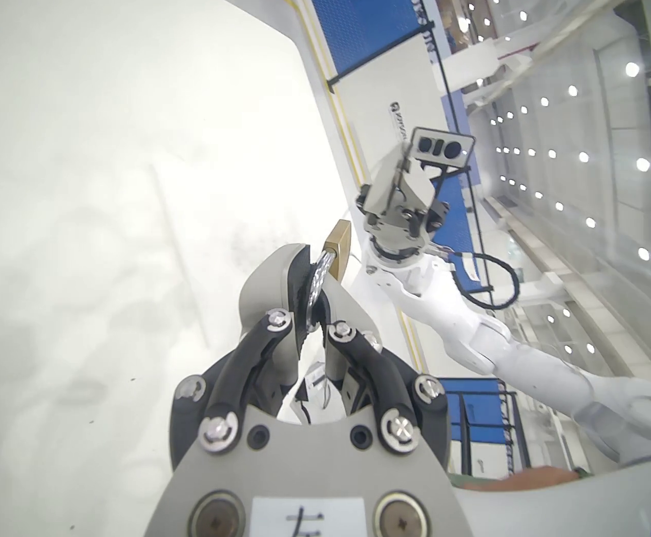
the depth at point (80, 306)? ~0.16m
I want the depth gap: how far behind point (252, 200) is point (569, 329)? ~4.99m
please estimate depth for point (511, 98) ~5.56m
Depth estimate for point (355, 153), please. ~2.96m
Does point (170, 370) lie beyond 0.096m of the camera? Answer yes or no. yes
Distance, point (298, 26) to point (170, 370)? ~3.18m
